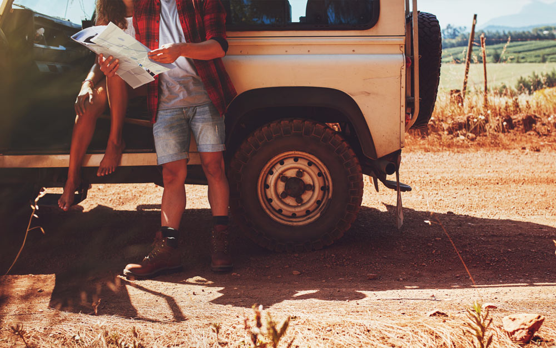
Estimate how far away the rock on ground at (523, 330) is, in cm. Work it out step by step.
Opposite edges: (502, 320), (544, 320)
Actual span ≈ 17.8 cm
Span in pixels = 544 - 502 = 42 px
Focal length ≈ 460 px
Depth = focal length * actual span / span in pixels = 460 * 17.8 / 42 = 195.0 cm
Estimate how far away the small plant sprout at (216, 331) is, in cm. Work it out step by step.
Opposite edges: (211, 322), (218, 343)
Actual span ≈ 10.2 cm
Span in pixels = sqrt((218 - 211)^2 + (343 - 322)^2) = 22 px
Depth = focal length * actual span / span in pixels = 460 * 10.2 / 22 = 213.3 cm
